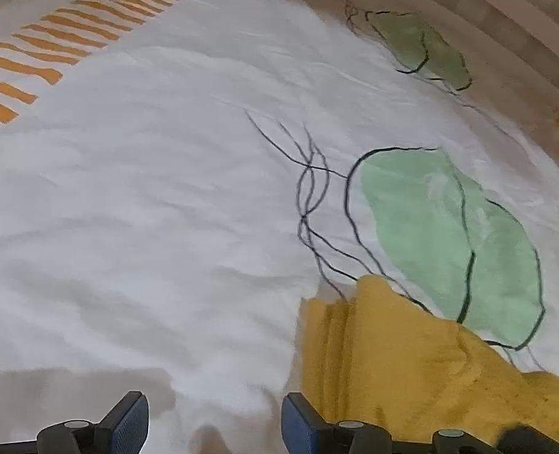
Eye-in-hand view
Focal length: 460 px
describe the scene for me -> A mustard-yellow folded cloth sits at the lower right on a white sheet printed with green leaf shapes, thin black lines and orange stripes. Dark gripper parts show along the bottom edge, and a plain brownish area is visible in the top right corner.
Camera-to-spot at pixel x=209, y=277 range? (in centimetres) -> Roughly 26.4 cm
What's the range from the camera to the point near x=528, y=12? (in centimetres) -> Roughly 88.6 cm
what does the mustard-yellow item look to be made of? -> soft woven fabric
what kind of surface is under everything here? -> a slightly wrinkled printed white sheet
Please verify whether the lens is less than 20 cm from the white bedspread near x=110, y=208. -> No
